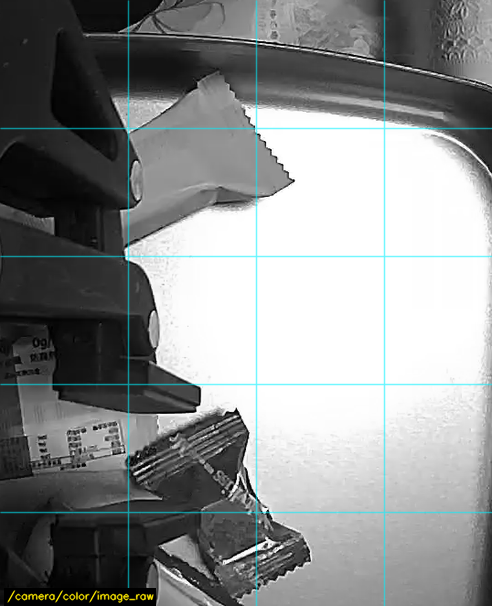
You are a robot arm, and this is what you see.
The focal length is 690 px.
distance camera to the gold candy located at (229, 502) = 0.184 metres.
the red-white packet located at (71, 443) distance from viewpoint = 0.187 metres.
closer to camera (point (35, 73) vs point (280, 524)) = Point (35, 73).
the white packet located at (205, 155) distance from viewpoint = 0.186 metres.
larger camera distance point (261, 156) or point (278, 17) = Point (278, 17).
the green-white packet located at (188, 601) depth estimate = 0.180 metres.
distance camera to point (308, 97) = 0.203 metres.
